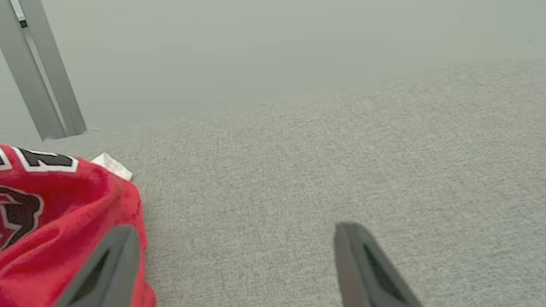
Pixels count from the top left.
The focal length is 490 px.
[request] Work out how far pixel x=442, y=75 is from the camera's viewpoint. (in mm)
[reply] 467 millimetres
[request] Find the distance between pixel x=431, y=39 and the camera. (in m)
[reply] 0.791 metres
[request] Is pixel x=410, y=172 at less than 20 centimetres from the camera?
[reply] No
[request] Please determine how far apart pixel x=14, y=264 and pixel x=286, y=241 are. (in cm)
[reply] 13.9 centimetres
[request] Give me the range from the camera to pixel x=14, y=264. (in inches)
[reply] 7.6 inches
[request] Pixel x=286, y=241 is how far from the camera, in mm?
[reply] 270 millimetres
